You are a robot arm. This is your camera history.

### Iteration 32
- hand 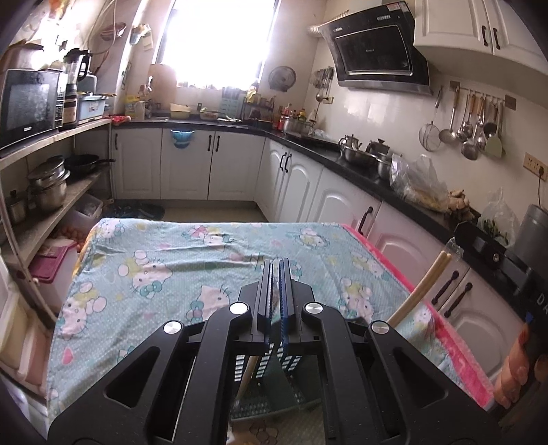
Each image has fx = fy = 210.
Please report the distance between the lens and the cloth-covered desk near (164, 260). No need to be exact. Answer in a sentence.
The depth is 0.4 metres.
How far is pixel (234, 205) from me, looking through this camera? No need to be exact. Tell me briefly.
Somewhere near 1.9 metres.
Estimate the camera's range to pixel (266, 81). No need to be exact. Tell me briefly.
Depth: 1.9 metres.

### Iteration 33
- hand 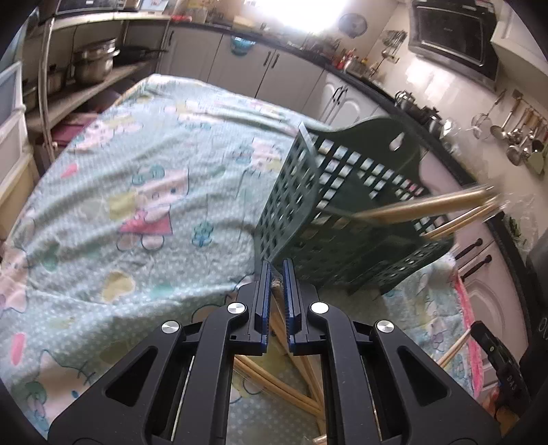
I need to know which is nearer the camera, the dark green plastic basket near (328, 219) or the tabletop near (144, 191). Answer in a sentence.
The dark green plastic basket is the nearer one.
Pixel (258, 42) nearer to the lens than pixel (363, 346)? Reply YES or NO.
NO
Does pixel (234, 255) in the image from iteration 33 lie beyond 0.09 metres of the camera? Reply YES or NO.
YES
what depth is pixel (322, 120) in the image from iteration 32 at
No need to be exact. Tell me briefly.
Approximately 1.9 metres.

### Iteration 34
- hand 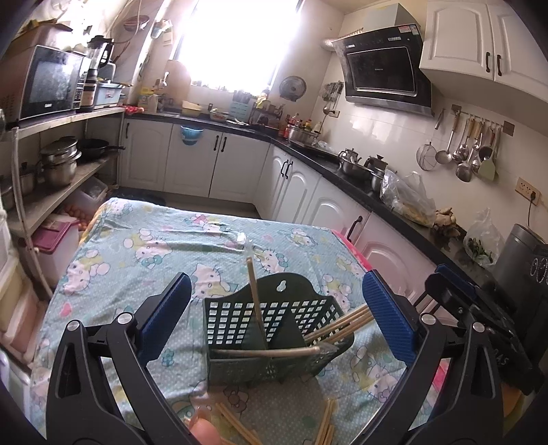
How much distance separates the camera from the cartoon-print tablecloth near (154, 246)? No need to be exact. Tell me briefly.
About 0.4 metres from the camera.
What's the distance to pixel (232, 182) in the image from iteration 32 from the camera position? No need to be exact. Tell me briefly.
Somewhere near 1.8 metres.
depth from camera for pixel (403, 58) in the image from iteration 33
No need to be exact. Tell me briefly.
About 1.2 metres from the camera.
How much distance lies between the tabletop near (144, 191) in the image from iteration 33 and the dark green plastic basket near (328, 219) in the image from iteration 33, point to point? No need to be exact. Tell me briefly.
About 0.2 metres apart.
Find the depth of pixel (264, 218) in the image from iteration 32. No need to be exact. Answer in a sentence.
I'd estimate 1.8 metres.
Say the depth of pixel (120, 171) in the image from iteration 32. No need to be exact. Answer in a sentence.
It's roughly 1.3 metres from the lens.
